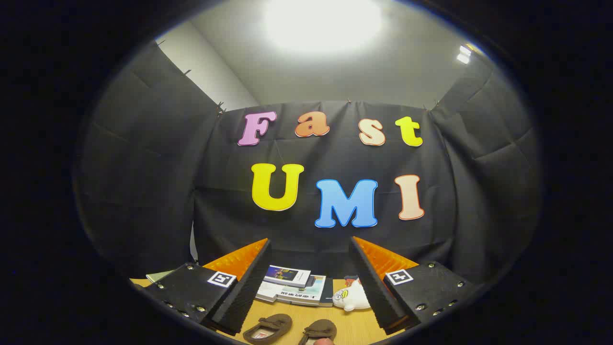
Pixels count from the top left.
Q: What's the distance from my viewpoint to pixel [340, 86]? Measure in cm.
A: 222.2 centimetres
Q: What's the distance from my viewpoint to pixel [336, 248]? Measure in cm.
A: 78.7 centimetres
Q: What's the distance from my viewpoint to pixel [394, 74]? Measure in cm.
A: 169.2 centimetres
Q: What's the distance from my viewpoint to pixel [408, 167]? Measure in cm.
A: 85.7 centimetres
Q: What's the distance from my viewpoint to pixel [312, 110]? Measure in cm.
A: 112.6 centimetres
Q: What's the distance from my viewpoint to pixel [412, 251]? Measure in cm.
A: 66.9 centimetres
